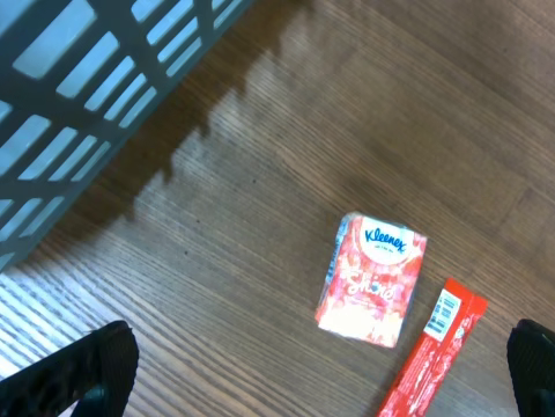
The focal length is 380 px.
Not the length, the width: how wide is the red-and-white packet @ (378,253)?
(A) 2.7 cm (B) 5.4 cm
B
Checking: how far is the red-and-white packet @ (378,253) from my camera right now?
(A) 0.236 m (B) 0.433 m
A
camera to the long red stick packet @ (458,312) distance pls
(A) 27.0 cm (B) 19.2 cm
A
